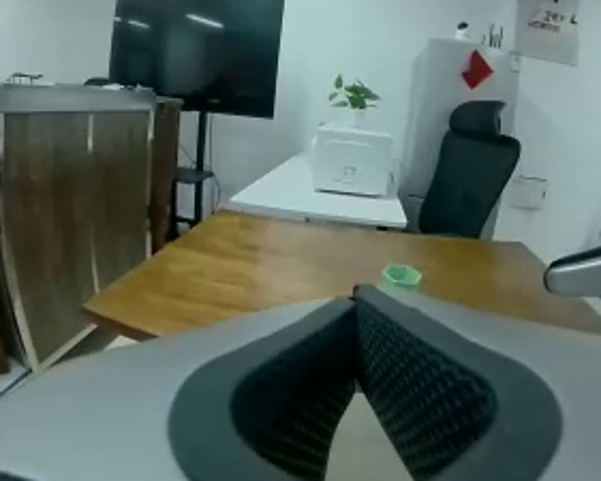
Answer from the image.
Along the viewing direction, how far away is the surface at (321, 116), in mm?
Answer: Roughly 2057 mm
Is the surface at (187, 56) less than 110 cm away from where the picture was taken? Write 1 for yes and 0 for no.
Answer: 0
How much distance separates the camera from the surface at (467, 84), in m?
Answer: Roughly 1.326 m
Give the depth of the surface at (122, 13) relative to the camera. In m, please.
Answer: Roughly 1.628 m
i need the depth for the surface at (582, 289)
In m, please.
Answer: Roughly 0.208 m
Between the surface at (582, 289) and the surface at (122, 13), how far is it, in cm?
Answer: Roughly 245.0 cm
